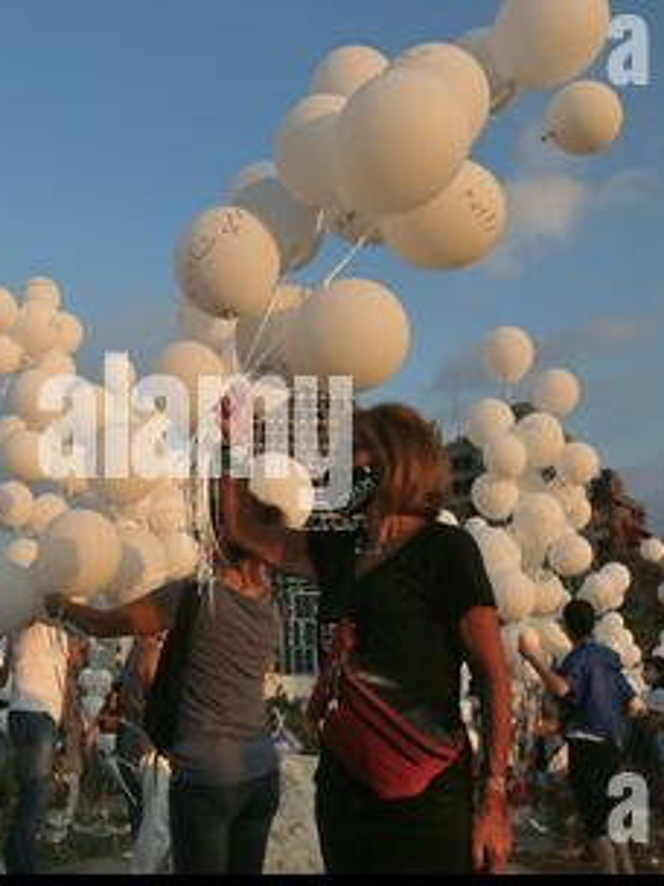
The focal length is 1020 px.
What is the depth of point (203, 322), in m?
4.840
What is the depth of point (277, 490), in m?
3.648
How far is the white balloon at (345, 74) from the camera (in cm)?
463.7
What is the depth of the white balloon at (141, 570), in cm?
451.2
